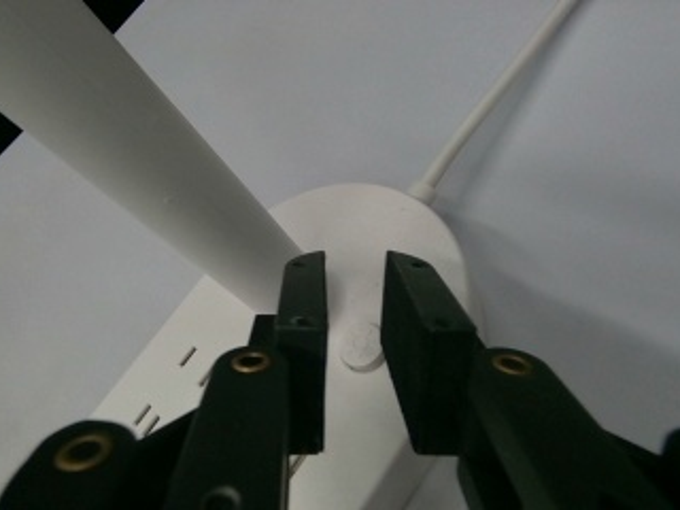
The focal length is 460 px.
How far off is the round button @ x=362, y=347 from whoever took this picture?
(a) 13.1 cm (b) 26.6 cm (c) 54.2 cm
(a) 13.1 cm
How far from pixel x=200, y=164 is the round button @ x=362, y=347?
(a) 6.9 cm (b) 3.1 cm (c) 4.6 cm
(a) 6.9 cm
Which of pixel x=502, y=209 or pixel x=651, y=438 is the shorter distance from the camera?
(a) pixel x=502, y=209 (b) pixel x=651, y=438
(b) pixel x=651, y=438
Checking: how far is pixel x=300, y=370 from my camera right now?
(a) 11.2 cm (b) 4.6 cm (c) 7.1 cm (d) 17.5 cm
(c) 7.1 cm
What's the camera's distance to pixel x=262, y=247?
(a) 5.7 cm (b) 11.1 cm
(b) 11.1 cm
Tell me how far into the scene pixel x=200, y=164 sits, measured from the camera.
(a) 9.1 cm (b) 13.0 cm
(a) 9.1 cm
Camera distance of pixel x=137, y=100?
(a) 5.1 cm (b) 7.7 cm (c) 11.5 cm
(b) 7.7 cm
